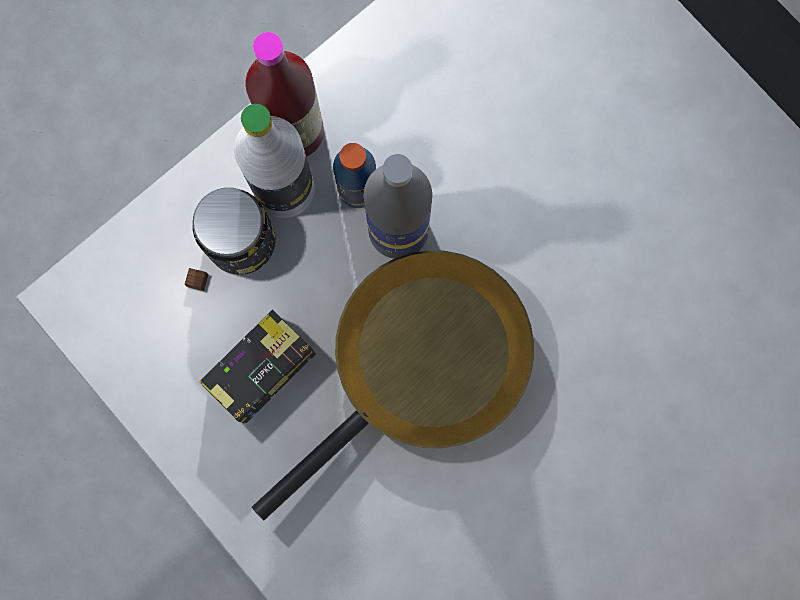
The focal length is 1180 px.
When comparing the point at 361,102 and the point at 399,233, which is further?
the point at 361,102

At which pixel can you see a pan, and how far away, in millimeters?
(424, 358), 1456 millimeters

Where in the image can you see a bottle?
(353, 173)

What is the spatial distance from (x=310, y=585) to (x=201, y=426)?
9.23 inches

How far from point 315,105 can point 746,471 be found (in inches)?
26.92

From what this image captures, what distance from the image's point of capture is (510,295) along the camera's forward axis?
4.699 ft

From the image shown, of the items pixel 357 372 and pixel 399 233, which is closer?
pixel 399 233

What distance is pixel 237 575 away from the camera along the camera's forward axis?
2224 mm

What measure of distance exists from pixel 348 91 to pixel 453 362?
373mm

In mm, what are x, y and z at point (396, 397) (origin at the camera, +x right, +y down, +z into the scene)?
(-4, 120, 1449)

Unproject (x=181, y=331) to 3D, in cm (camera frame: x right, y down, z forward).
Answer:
(-27.2, 3.9, 146.6)

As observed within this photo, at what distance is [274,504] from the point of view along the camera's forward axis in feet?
4.481

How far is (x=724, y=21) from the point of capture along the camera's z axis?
1.467 metres

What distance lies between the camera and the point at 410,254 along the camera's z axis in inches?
56.45

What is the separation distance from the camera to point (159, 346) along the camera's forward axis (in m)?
1.463

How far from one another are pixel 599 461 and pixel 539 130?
42.4cm

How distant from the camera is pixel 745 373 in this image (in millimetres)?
1457

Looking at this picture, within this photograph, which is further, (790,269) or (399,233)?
(790,269)

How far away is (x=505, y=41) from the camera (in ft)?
4.986
